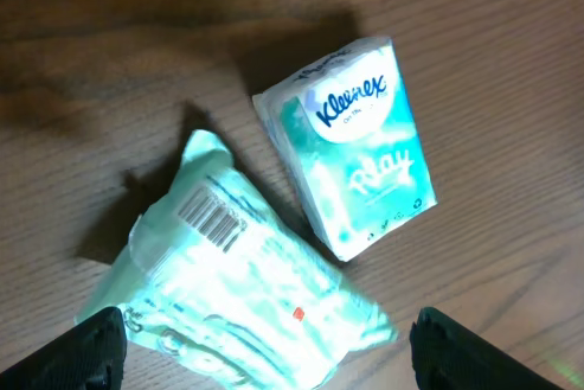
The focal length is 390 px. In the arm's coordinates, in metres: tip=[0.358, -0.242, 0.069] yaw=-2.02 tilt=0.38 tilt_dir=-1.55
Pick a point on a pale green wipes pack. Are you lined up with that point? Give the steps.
Pale green wipes pack: at (232, 299)
Spot straight below the gripper: (223, 260)
Gap right in the image ≈ 0.003 m
Gap up in the image ≈ -0.015 m
Image right, in the arm's axes = (cos(yaw), sin(yaw)) = (cos(-2.02), sin(-2.02)) = (-0.434, -0.901)
Image up, in the arm's axes = (-sin(yaw), cos(yaw)) = (0.901, -0.434)
Move = gap right × image right + gap up × image up = 0.003 × (-0.434, -0.901) + (-0.015) × (0.901, -0.434) = (-0.015, 0.004) m
Target = tip + move = (0.358, -0.242) + (-0.015, 0.004) = (0.343, -0.238) m
Distance to move = √((-0.015)² + 0.004²) = 0.016 m
Lined up (within 0.02 m)? 0.016 < 0.02, so yes
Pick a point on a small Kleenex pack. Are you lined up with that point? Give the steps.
Small Kleenex pack: at (335, 114)
Spot straight below the gripper: (223, 260)
Gap right in the image ≈ 0.040 m
Gap up in the image ≈ 0.048 m
Image right, in the arm's axes = (cos(yaw), sin(yaw)) = (cos(-2.02), sin(-2.02)) = (-0.434, -0.901)
Image up, in the arm's axes = (-sin(yaw), cos(yaw)) = (0.901, -0.434)
Move = gap right × image right + gap up × image up = 0.040 × (-0.434, -0.901) + 0.048 × (0.901, -0.434) = (0.026, -0.057) m
Target = tip + move = (0.358, -0.242) + (0.026, -0.057) = (0.384, -0.299) m
Distance to move = √(0.026² + (-0.057)²) = 0.063 m
Lined up (within 0.02 m)? 0.063 ≥ 0.02, so no
